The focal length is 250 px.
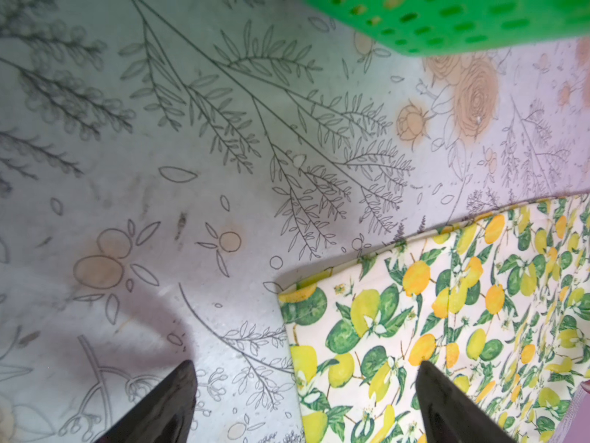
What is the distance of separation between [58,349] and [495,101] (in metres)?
0.244

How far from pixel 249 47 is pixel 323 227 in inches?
2.82

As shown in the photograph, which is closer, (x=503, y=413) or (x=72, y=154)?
(x=72, y=154)

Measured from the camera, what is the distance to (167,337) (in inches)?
3.79

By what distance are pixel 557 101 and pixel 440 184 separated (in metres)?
0.141

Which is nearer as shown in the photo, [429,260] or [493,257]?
[429,260]

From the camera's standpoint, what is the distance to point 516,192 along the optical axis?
0.615 ft

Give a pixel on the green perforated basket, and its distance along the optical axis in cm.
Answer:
[501, 23], 6.5 cm

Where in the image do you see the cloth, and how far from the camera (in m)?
(501, 325), 0.215 m

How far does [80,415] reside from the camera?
8.9cm

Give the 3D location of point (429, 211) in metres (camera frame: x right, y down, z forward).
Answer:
(0.083, -0.005, 0.148)

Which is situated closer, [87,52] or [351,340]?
[87,52]

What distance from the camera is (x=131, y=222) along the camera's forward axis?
0.085 metres

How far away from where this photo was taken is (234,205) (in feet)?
0.322

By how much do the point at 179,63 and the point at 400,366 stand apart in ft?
0.619

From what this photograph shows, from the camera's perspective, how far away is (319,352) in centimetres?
12.4

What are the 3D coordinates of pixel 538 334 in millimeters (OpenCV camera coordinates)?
(273, 118, 257)

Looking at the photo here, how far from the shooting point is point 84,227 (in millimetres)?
80

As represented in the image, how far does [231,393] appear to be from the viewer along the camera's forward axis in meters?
0.112
